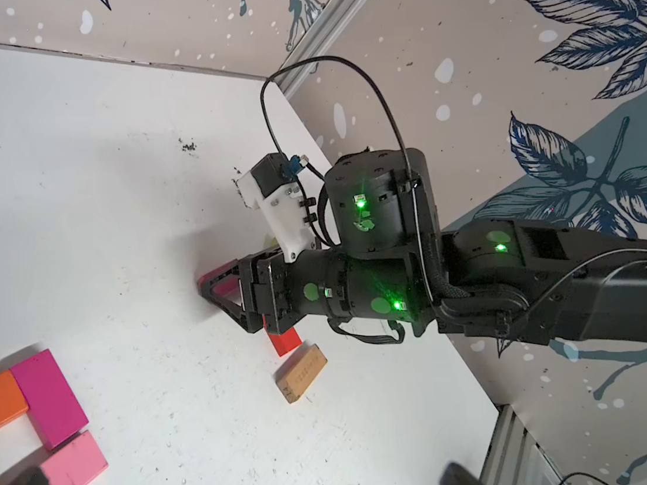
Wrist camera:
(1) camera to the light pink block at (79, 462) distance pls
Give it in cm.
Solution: Around 23.6 cm.
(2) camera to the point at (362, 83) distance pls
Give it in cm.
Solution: Around 79.6 cm.
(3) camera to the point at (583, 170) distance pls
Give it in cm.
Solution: Around 64.6 cm.
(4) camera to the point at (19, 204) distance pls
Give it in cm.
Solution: Around 30.5 cm.
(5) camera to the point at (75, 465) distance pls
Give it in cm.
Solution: Around 23.3 cm.
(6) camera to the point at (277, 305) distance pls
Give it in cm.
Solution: Around 34.7 cm.
